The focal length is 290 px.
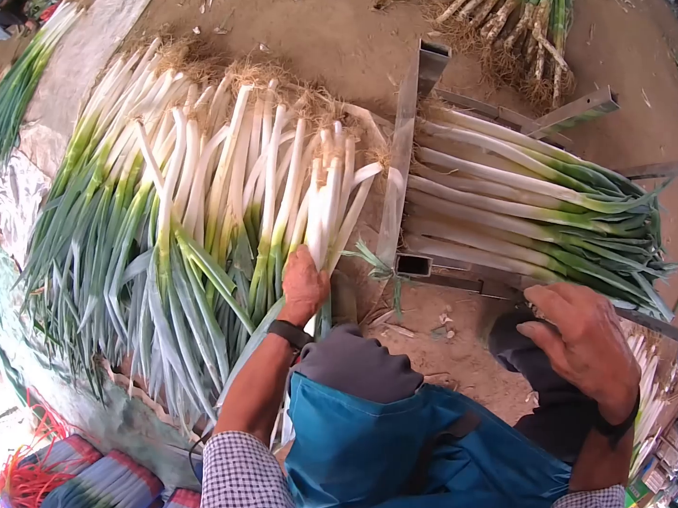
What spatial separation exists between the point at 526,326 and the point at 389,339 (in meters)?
0.463

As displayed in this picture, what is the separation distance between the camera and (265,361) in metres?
0.380

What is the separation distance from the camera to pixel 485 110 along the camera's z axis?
423 millimetres

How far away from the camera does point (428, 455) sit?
11.87 inches

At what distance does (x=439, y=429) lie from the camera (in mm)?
343

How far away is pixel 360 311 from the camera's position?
668 millimetres

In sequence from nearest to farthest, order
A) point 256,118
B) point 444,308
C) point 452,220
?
point 452,220
point 256,118
point 444,308

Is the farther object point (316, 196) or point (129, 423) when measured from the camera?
point (129, 423)

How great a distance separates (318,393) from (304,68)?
27.81 inches

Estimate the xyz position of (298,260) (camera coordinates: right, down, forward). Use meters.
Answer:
(-0.073, 0.012, 0.514)

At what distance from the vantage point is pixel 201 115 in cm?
53.4

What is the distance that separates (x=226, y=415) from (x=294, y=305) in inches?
8.30

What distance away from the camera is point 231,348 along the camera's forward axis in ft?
2.097

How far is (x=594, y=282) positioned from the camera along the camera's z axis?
0.386 metres

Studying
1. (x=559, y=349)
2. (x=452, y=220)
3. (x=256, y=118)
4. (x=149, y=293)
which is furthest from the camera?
(x=256, y=118)

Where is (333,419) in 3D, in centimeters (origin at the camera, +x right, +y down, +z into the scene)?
(-0.3, 13.2, 20.3)

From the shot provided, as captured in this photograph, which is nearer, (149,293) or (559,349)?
(559,349)

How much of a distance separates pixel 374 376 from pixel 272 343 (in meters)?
0.217

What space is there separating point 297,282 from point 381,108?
461mm

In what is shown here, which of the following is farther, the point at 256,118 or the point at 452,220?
the point at 256,118

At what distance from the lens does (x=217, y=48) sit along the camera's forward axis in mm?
609

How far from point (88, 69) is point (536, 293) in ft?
4.453

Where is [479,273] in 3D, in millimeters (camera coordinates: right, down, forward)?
(343, 44, 641)
